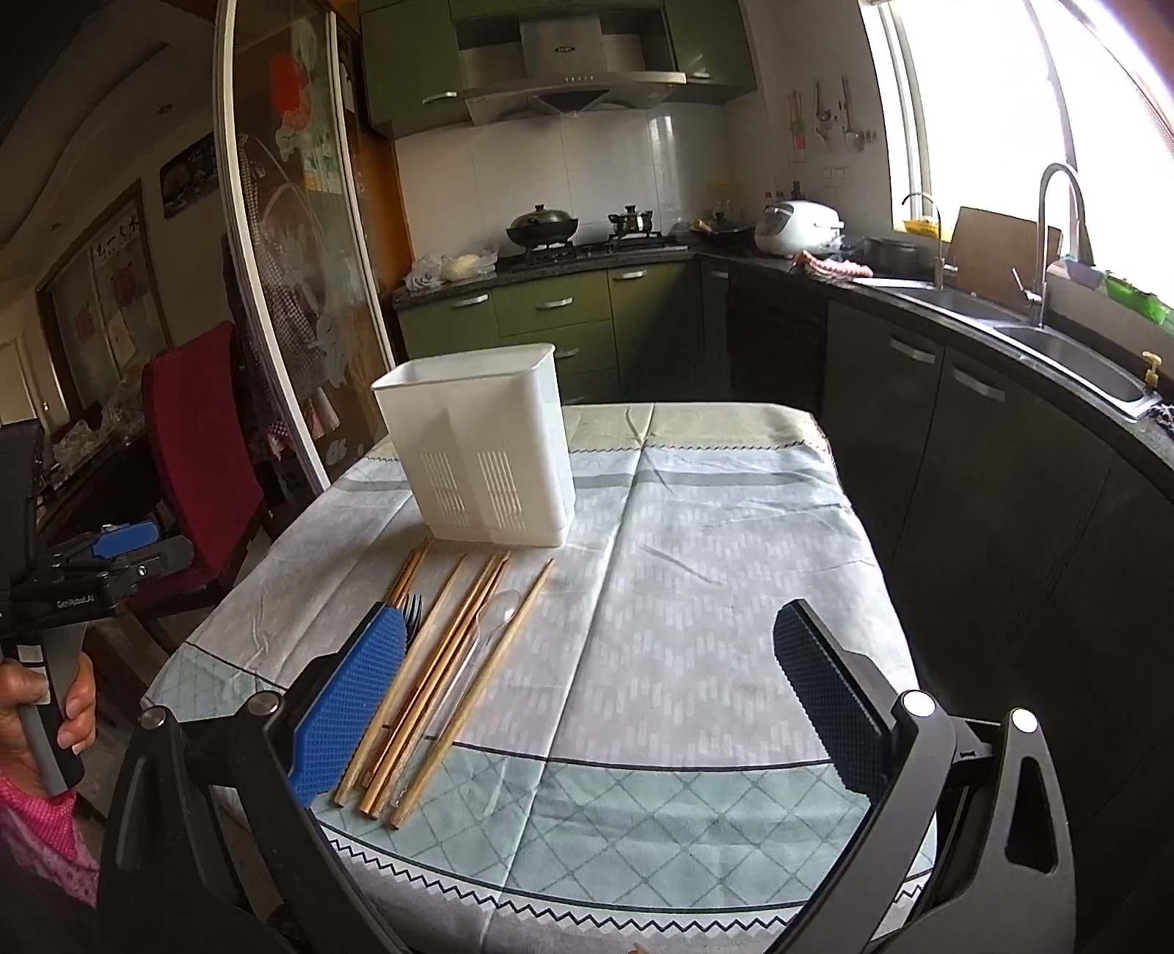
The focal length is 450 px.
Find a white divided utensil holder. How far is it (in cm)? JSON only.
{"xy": [475, 422], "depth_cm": 31.8}
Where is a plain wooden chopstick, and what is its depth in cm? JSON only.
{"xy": [499, 650], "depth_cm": 29.1}
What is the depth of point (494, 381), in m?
0.295
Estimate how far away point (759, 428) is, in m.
0.501
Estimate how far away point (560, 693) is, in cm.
26.1
